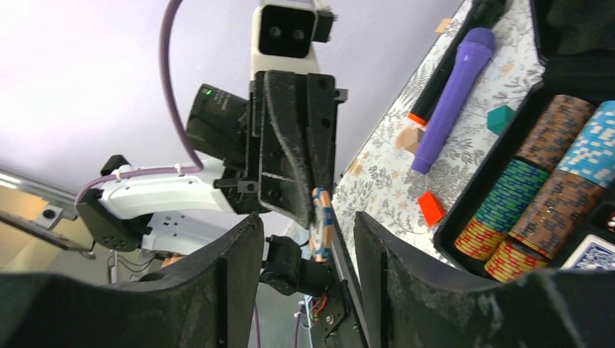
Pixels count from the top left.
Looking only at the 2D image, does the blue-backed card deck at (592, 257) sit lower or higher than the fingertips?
lower
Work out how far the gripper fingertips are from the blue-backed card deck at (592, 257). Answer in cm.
24.6 cm
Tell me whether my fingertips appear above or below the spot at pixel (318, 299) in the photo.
above
